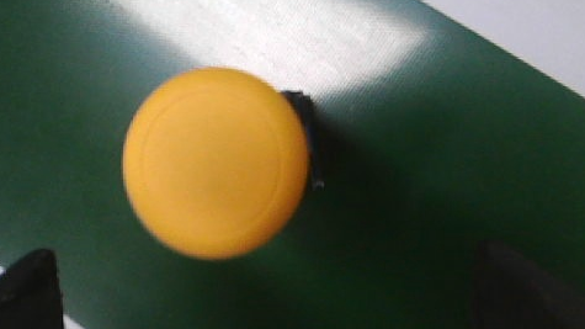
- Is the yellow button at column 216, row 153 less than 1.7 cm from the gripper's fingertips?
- No
